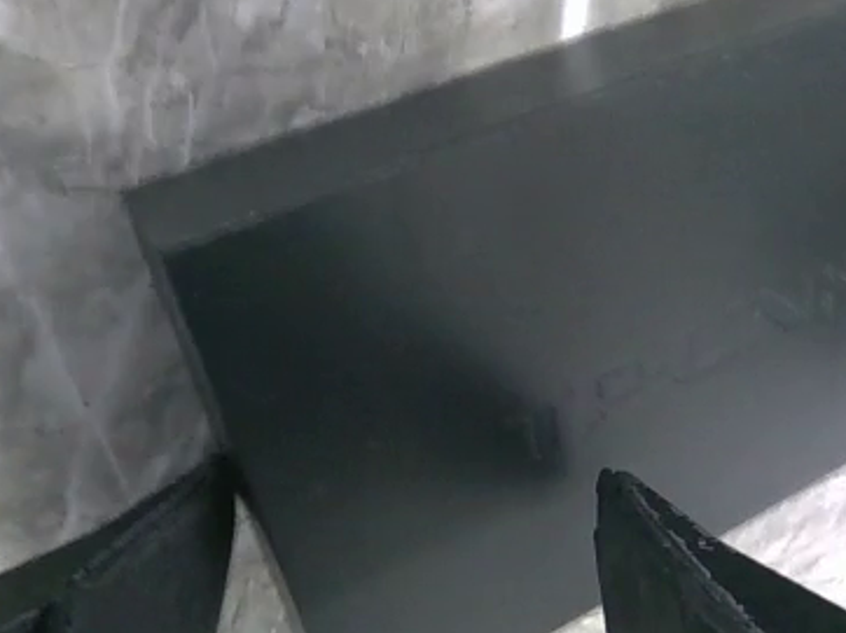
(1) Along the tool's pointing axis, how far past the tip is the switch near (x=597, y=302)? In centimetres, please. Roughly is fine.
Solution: 2 cm along the approach axis.
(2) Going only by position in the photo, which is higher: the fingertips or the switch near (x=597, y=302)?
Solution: In the photo, the switch near (x=597, y=302) appears higher than the fingertips.
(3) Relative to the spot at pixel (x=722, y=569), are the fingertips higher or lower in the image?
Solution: In the image, the fingertips appear higher than the spot at pixel (x=722, y=569).
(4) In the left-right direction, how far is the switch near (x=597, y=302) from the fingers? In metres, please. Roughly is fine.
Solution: Looks like 0.03 m to the right.
